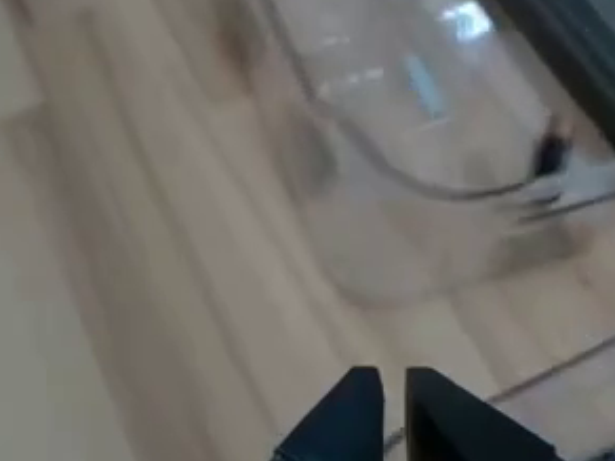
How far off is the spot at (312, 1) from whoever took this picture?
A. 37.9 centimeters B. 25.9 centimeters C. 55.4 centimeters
A
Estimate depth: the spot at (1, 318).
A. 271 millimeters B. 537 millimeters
A
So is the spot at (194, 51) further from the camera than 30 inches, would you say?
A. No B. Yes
A
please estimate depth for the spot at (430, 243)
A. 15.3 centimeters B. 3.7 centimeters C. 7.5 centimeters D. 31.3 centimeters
D
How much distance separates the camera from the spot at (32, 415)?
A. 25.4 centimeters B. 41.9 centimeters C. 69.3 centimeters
A
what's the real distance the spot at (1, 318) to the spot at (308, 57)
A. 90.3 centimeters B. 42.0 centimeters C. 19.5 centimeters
C
